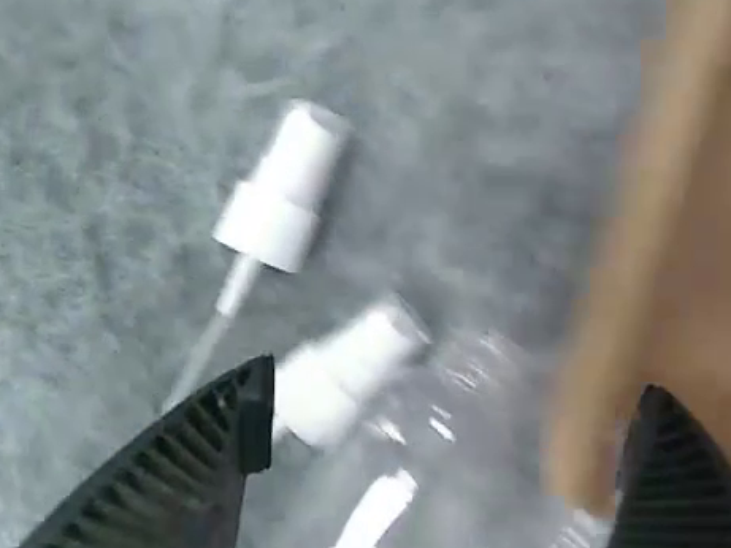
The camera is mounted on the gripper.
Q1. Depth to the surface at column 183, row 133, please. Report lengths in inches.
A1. 8.2 in

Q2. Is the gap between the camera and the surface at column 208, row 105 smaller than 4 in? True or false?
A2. False

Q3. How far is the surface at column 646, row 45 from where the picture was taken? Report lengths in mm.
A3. 184 mm

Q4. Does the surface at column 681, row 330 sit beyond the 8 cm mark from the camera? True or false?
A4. True

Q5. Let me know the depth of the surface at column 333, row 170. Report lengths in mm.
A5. 200 mm

